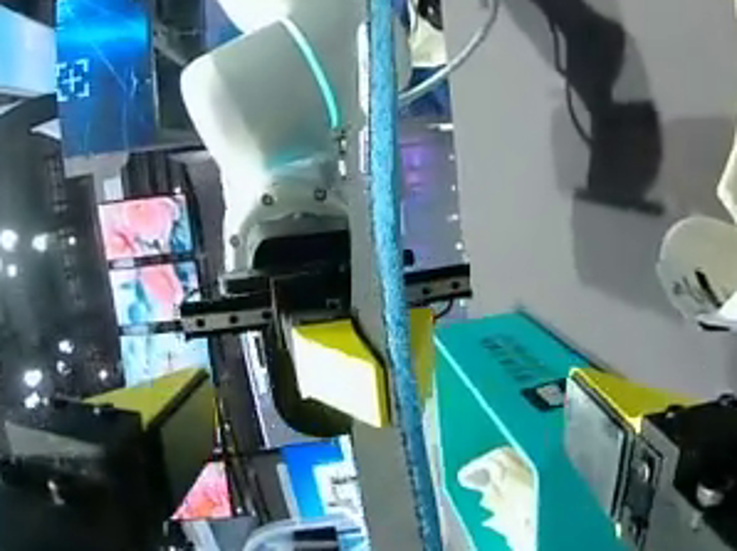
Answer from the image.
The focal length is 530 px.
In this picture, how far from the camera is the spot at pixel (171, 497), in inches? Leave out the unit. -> 3.5
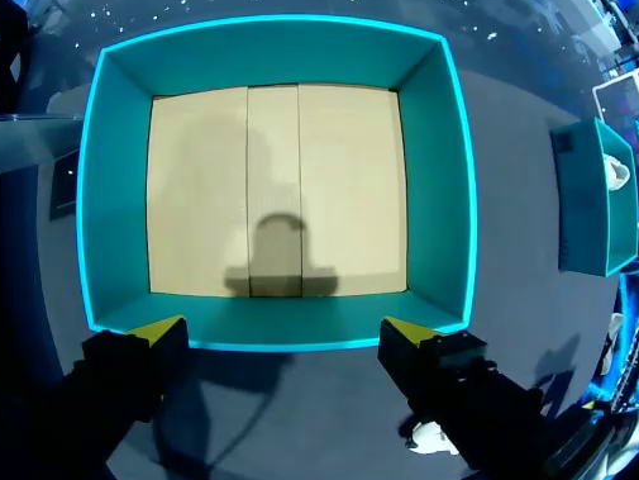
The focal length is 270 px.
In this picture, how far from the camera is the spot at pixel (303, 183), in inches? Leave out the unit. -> 13.0
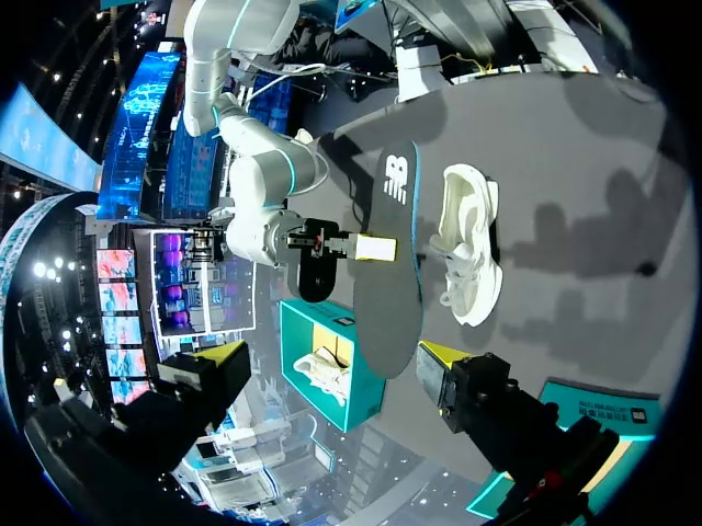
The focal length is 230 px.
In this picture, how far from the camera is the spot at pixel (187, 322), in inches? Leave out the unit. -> 195.8
